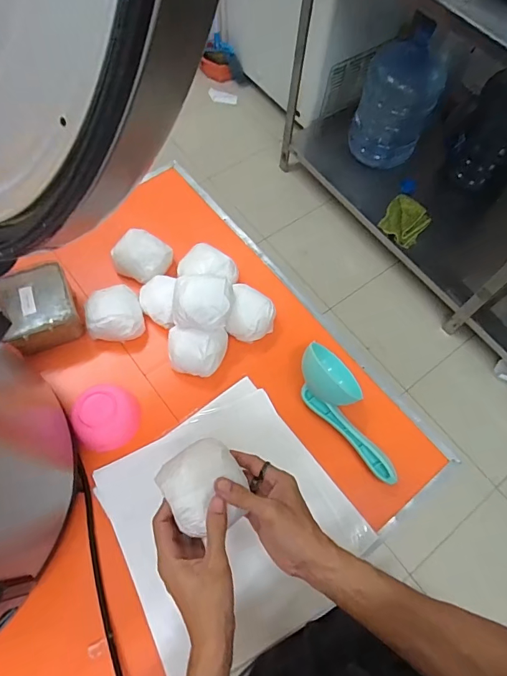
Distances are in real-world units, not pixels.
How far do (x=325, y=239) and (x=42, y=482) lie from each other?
1.587m

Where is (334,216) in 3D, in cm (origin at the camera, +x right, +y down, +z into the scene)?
(33.9, -50.8, 176.6)

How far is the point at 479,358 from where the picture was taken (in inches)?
56.92

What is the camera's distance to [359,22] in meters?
1.445

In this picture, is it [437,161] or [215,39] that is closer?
[437,161]

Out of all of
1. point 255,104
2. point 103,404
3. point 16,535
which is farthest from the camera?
point 255,104

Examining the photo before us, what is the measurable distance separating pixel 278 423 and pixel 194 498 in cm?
21.2

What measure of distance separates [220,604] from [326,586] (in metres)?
0.095

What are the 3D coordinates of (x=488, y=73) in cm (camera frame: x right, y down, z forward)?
(73.3, -82.8, 132.3)

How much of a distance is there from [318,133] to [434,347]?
3.331 feet

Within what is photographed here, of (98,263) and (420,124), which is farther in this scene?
(420,124)

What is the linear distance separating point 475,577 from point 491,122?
1412 millimetres

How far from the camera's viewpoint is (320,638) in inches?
16.83

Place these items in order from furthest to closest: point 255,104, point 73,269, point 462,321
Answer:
point 255,104
point 462,321
point 73,269

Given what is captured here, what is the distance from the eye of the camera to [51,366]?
2.046 feet

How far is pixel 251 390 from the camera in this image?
0.604 metres

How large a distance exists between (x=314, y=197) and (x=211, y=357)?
4.484ft

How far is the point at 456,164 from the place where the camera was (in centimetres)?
158.2

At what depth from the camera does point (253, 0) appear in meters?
1.675

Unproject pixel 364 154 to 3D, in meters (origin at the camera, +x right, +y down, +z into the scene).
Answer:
(0.423, -0.700, 1.612)

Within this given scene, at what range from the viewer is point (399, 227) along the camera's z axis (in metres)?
1.498

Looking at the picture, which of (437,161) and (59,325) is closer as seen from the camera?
(59,325)

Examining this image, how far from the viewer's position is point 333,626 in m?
0.436
